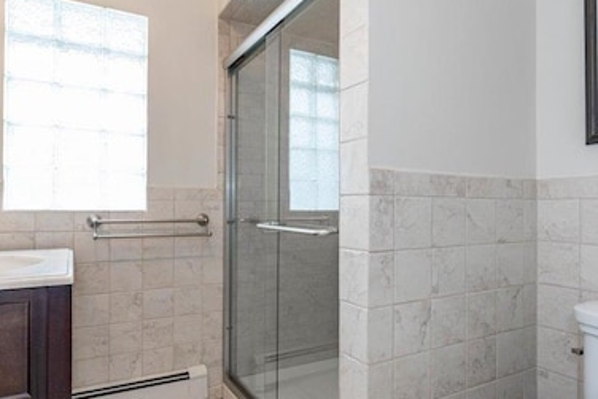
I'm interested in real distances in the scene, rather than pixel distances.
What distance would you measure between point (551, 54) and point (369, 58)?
77 centimetres

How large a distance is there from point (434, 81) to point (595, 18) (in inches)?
22.5

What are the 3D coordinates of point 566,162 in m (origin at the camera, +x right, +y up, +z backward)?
(0.91, 0.12, -1.42)

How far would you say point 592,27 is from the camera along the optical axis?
1342mm

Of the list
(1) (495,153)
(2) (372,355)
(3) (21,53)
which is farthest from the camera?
(3) (21,53)

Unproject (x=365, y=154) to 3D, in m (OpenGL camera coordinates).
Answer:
(0.18, 0.12, -1.15)

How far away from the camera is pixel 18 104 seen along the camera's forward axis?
189 centimetres

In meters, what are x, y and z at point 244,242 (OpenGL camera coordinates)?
(-0.28, -0.23, -2.20)

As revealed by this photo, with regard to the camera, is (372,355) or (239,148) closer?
(372,355)

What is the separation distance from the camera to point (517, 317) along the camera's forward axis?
4.68ft

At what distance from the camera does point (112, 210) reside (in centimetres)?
206

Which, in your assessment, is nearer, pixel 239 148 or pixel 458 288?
pixel 458 288

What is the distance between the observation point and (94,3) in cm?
205

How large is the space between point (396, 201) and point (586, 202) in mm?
680

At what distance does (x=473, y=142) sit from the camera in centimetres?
135

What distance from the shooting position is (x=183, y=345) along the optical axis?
2.19 metres

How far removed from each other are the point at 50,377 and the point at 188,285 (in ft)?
3.41

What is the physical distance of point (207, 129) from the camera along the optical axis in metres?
2.30

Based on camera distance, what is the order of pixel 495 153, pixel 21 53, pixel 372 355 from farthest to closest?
pixel 21 53 → pixel 495 153 → pixel 372 355

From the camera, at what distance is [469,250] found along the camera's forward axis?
1318mm

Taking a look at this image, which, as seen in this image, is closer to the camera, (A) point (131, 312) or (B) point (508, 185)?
(B) point (508, 185)

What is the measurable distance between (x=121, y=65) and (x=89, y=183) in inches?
23.4

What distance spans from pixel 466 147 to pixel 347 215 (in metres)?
0.47
